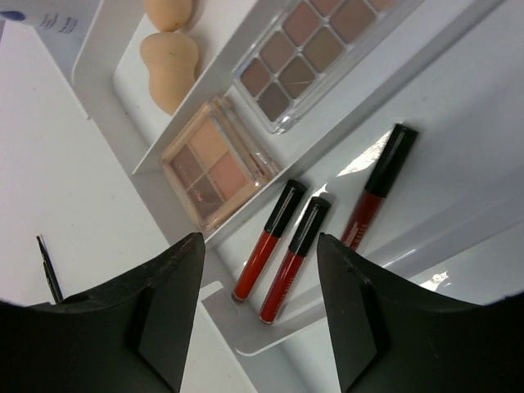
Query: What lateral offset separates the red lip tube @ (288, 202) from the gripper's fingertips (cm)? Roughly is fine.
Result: right by 2
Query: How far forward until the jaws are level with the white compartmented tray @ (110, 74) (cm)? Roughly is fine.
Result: 18
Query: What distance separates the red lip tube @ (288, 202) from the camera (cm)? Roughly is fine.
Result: 20
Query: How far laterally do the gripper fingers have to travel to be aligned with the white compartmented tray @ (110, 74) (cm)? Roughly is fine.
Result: left by 13
